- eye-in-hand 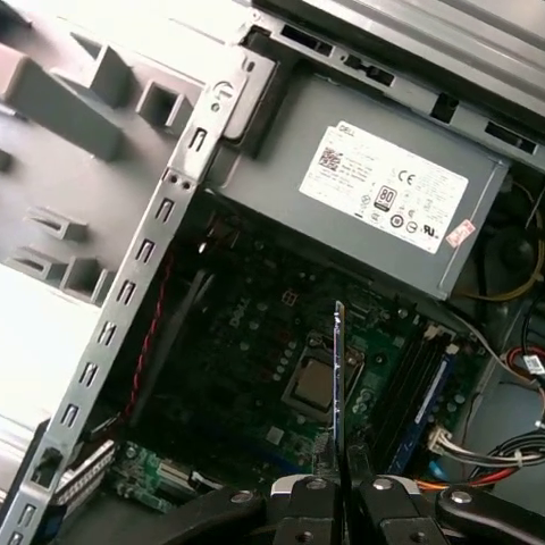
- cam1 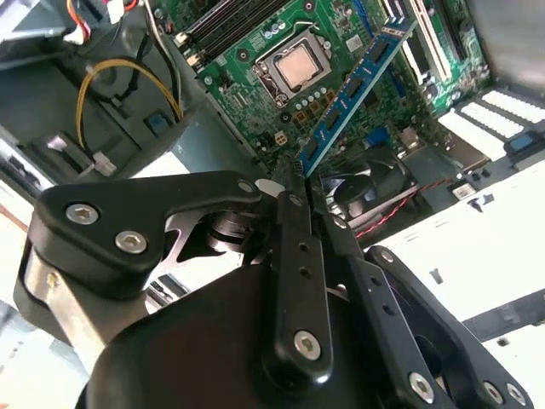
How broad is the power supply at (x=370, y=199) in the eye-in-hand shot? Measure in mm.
78 millimetres
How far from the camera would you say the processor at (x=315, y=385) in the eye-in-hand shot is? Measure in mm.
369 millimetres
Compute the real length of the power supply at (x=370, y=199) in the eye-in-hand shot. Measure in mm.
118 millimetres
